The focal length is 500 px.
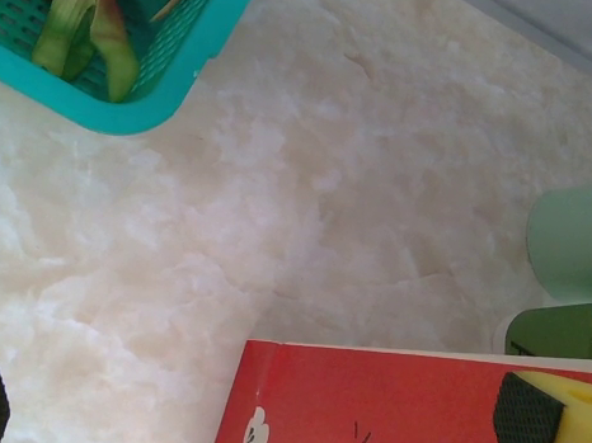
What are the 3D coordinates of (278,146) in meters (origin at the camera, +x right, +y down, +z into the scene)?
(-0.013, -0.054, 0.360)

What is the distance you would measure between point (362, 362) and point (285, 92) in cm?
22.4

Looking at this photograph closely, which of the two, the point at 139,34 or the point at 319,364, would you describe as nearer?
the point at 319,364

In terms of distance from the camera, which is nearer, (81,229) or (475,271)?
(81,229)

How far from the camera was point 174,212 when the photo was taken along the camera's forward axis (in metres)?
0.319

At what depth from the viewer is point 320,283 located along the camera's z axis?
35.8 centimetres

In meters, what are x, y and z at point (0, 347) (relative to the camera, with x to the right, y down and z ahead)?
(-0.164, 0.070, 0.263)

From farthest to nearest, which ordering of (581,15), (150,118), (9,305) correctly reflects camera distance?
(581,15)
(9,305)
(150,118)

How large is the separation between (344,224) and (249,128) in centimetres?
9.9

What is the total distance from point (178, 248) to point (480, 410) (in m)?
0.211

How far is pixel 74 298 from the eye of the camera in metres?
0.284

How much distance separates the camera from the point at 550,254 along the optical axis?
43.5cm

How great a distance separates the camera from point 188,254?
0.319 metres

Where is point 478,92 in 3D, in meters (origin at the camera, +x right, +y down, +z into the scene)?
(0.161, -0.115, 0.458)

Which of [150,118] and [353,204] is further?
[353,204]

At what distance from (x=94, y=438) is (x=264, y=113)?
23.8cm

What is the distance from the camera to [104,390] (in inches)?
11.18

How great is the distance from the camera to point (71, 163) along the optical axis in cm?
29.5

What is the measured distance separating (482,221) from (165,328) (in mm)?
277

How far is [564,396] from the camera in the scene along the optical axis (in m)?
0.084

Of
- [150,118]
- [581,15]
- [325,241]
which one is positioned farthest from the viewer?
[581,15]

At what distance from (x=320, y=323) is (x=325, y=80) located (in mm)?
183

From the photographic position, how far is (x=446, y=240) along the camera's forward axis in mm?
414
